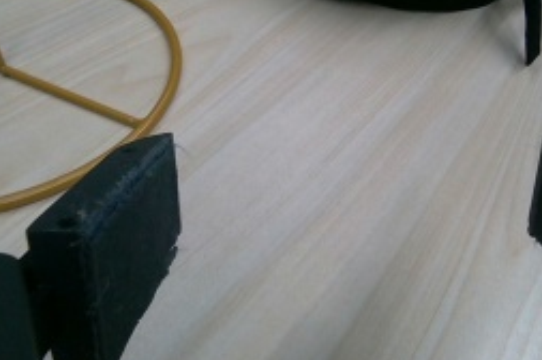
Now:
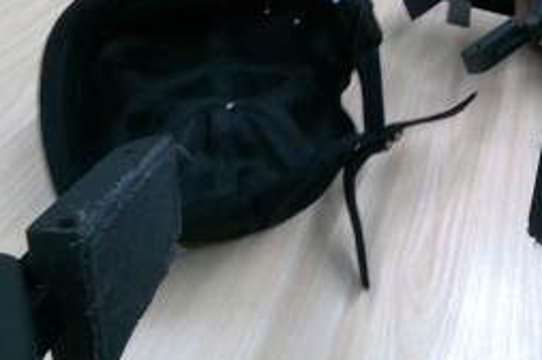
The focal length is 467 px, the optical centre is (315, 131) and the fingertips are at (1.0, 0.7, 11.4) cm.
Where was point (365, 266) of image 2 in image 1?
[534, 45]
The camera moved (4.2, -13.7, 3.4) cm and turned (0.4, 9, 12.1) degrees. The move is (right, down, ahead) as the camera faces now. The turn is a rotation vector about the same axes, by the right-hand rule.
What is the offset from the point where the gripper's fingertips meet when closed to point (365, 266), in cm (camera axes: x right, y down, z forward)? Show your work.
In image 1: (534, 45)
Lens distortion: small
Without the rotation = (534, 45) rotated by (-0.4, -9, -12.1) degrees = (430, 19)
Parallax in y = 19 - 266 = -247 px
Pixels from centre = 19 - 131 = -112 px
Depth = (focal length · move down - pixels from centre · move ahead) / parallax = (467 · (-13.7) - (-112) · 3.4) / (-247) = (-6397.9 - (-380.8)) / (-247) = -6017.1 / (-247) = 24.4 cm
Right of the camera = (x - centre x) · depth / focal length = (365 - 315) · 24.4 / 467 = 2.6 cm
Down from the camera = (y - centre y) · depth / focal length = (266 - 131) · 24.4 / 467 = 7.1 cm
From the fingertips = (right, down, depth) - fingertips = (2.6, 7.1, 24.4) - (1.0, 0.7, 11.4) = (1.6, 6.4, 13.0) cm
Is that point where the fingertips would close? no
